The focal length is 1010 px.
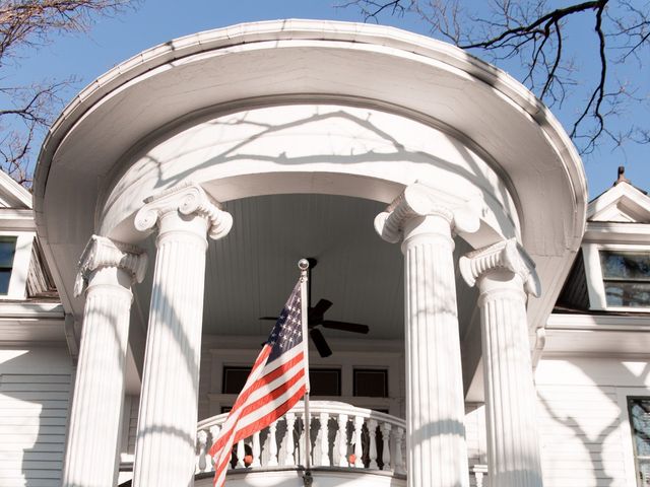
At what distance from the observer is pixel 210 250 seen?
47.8 feet

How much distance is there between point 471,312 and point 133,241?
19.1 feet

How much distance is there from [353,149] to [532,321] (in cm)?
477

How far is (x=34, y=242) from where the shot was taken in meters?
17.6

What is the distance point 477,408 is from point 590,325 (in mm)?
2190

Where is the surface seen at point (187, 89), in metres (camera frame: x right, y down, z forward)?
(-1.61, -1.80, 11.80)

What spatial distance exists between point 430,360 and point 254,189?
9.62ft

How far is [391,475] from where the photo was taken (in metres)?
12.1

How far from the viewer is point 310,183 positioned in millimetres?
11688

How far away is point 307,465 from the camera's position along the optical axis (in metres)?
11.7

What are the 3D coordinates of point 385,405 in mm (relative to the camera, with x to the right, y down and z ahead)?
(997, 2673, 16625)

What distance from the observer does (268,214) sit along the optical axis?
13.9 metres

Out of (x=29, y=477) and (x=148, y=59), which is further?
(x=29, y=477)

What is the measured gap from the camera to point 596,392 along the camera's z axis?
15.9m

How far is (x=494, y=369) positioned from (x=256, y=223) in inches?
158

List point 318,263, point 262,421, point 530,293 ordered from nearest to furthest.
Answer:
point 262,421, point 530,293, point 318,263

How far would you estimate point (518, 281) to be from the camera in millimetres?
12430

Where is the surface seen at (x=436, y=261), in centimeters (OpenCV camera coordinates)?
(123, 20, 1116)

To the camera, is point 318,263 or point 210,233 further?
point 318,263

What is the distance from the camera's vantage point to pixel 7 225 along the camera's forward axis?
1756 centimetres

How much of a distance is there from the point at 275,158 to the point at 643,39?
4534 millimetres

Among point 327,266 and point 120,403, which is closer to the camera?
point 120,403

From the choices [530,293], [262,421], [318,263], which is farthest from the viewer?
[318,263]
